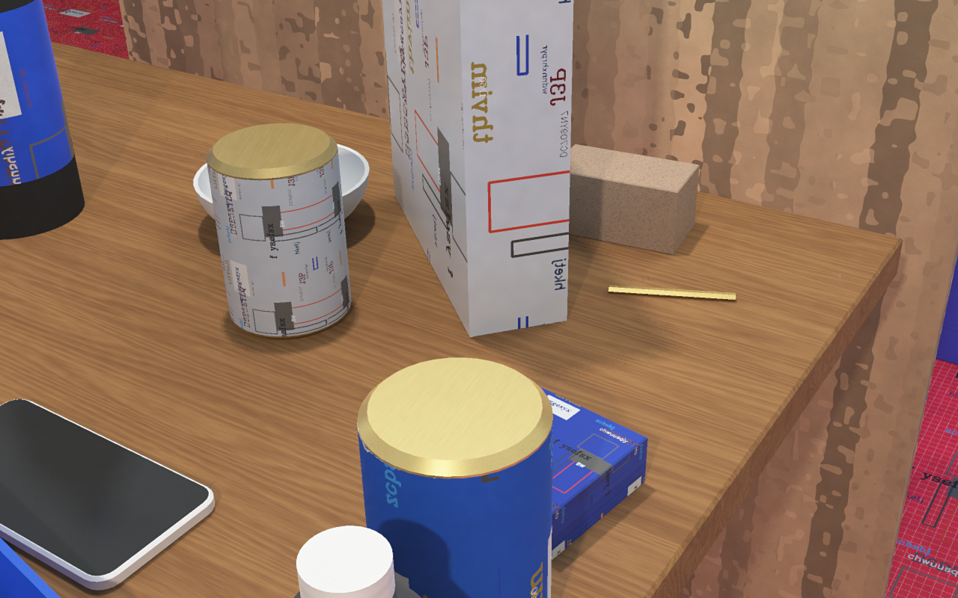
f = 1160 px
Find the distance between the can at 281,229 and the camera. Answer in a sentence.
The distance between the camera and the can at 281,229 comes out to 0.65 m.
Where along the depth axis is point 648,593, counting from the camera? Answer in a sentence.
Point 648,593 is at a depth of 0.50 m.
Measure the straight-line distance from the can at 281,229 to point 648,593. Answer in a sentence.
The segment joining the can at 281,229 and point 648,593 has a length of 0.29 m.
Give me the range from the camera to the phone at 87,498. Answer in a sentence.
From the lens, the phone at 87,498 is about 0.55 m away.
